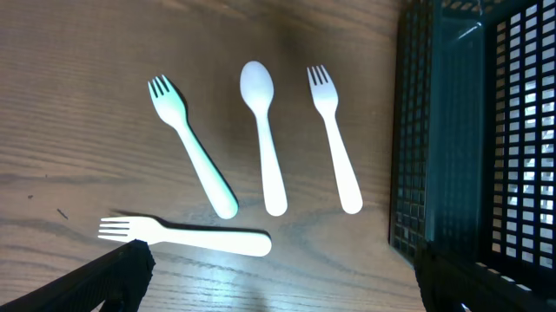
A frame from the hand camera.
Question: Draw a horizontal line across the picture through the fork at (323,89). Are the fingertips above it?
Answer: no

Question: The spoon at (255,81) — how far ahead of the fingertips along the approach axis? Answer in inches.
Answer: ~8.7in

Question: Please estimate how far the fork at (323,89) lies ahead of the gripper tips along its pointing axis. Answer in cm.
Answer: ~22.4cm

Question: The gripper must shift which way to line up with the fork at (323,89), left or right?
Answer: right

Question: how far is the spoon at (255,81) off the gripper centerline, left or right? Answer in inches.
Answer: 1.0in to the left

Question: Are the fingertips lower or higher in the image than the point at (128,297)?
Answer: higher

